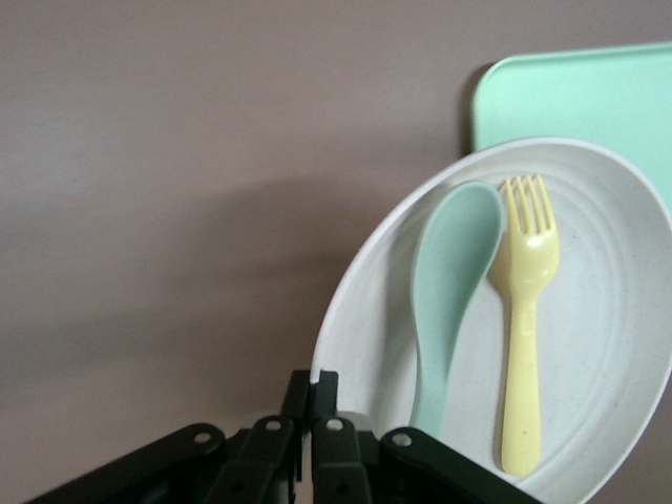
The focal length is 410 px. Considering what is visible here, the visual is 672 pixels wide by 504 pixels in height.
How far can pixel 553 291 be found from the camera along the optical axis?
194 mm

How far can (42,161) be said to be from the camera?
0.852 feet

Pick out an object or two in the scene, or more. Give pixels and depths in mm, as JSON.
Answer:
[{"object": "tray", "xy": [588, 100], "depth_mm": 336}, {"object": "fork", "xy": [524, 316], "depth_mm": 188}, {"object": "plate", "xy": [620, 348], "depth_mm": 207}]

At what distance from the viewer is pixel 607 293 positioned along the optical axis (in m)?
0.202

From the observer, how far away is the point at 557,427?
21.0 centimetres

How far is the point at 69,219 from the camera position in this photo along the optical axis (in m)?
0.271

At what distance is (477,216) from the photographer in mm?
157

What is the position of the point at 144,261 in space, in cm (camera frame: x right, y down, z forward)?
(-13.9, 0.4, 28.8)

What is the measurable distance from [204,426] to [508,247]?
13.7 cm

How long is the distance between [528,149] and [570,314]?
9.3cm

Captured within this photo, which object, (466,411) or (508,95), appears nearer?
(466,411)

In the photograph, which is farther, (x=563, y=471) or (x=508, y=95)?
(x=508, y=95)

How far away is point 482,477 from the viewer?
0.097 m

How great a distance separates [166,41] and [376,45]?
0.143 m

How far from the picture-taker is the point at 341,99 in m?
0.295

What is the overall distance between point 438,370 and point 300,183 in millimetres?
181

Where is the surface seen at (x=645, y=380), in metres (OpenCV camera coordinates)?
(0.154, 0.063, 0.204)

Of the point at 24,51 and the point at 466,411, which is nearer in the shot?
the point at 466,411
